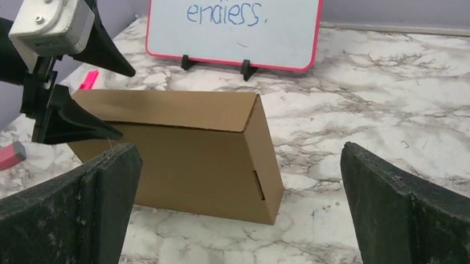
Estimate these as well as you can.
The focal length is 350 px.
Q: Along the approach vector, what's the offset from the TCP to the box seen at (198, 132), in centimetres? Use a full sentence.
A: Only counting the approach direction, the box seen at (198, 132) is forward of the fingertip plane by 12.9 centimetres.
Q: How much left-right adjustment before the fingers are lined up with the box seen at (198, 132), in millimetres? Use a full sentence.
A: Centering the tool tip on the box seen at (198, 132) calls for a sideways translation of 49 millimetres to the left.
